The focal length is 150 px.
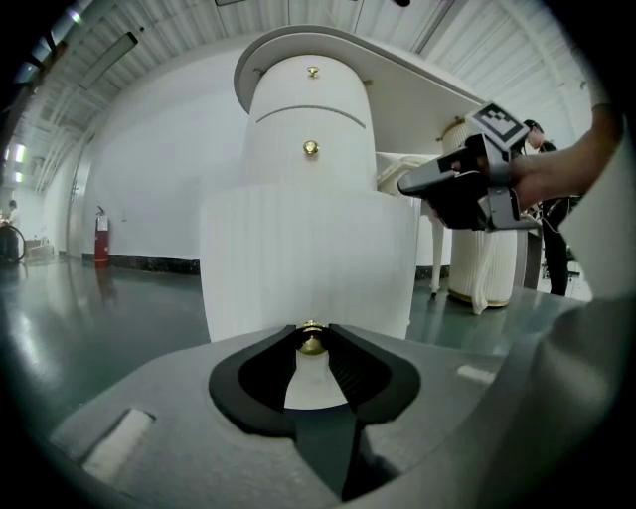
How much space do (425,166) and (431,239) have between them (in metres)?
0.839

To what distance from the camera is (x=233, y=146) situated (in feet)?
2.250

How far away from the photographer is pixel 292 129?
0.234 meters

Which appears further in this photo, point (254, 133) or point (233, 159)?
point (233, 159)

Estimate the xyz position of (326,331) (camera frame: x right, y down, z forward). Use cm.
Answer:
(0.6, 5.6, 9.9)

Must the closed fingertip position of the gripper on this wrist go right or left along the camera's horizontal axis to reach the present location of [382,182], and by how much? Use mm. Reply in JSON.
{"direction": "right", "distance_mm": 171}

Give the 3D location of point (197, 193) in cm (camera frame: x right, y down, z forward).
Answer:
(-68.6, -34.4, 69.2)

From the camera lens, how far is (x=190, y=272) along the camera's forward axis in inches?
28.35

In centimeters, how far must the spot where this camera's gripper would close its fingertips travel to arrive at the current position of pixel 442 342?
34.2

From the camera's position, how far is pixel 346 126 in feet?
0.835

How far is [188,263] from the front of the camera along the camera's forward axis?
2.347 ft

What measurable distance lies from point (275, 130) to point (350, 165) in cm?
16.2

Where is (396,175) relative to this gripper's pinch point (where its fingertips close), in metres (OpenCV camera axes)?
(0.180, -0.241, 0.203)

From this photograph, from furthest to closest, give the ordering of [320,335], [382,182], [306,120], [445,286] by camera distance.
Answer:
[445,286], [382,182], [306,120], [320,335]

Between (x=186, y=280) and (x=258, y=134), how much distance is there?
0.763 m

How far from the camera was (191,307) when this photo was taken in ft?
1.266

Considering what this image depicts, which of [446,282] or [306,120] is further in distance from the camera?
[446,282]

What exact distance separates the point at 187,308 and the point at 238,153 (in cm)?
80.1

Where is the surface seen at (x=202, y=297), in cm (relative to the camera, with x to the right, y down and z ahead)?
(-42.6, 16.5, 46.6)

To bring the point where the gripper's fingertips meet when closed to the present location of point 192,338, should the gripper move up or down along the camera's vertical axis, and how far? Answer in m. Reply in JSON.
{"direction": "down", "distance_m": 0.139}

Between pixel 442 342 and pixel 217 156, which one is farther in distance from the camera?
pixel 217 156

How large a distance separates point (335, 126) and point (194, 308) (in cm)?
62.0

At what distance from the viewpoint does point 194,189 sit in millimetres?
688

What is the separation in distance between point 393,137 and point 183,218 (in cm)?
124.4

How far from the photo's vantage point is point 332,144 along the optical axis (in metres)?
0.247

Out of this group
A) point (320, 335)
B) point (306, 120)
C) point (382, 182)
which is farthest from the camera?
point (382, 182)

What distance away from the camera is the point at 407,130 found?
0.556 m
